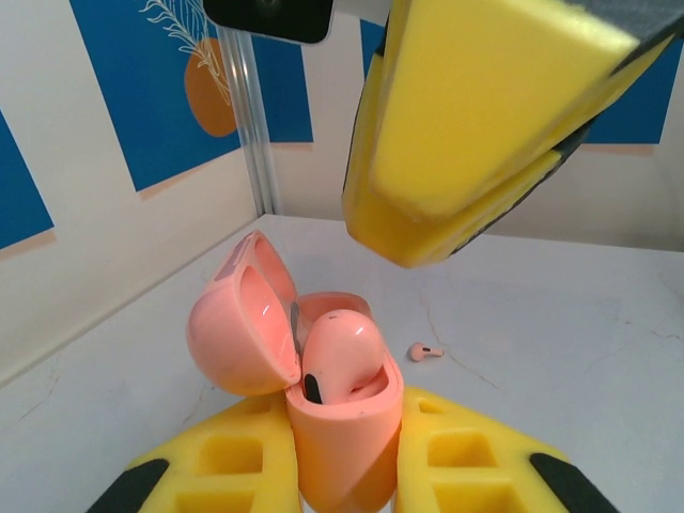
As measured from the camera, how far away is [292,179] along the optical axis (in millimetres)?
834

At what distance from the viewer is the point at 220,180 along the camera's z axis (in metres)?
0.759

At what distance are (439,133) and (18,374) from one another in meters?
0.598

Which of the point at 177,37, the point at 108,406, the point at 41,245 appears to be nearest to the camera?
the point at 108,406

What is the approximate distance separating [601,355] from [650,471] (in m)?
0.121

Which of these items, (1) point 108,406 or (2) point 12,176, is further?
(2) point 12,176

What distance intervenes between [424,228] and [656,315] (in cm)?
48.8

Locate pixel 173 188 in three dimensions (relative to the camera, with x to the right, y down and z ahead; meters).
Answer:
(-0.270, -0.105, 0.668)

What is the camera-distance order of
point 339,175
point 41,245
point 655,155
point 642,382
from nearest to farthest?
point 642,382 < point 41,245 < point 655,155 < point 339,175

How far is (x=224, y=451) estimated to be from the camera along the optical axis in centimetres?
6.9

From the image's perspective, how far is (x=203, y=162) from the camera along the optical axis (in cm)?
71.8

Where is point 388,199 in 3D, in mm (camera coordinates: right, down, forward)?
(7, -9, 67)

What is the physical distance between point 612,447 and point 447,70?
358 mm

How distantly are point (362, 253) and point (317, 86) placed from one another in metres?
0.313

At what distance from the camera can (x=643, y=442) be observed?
31.2 cm

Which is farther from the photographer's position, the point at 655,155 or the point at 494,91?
the point at 655,155

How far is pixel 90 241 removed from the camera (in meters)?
0.553

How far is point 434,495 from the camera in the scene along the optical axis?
55mm

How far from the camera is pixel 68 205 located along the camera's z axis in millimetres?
525

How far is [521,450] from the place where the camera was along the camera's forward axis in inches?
2.46

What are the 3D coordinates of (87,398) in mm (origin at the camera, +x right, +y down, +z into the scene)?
(-259, 146, 421)

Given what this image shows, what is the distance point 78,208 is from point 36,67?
16.7 cm
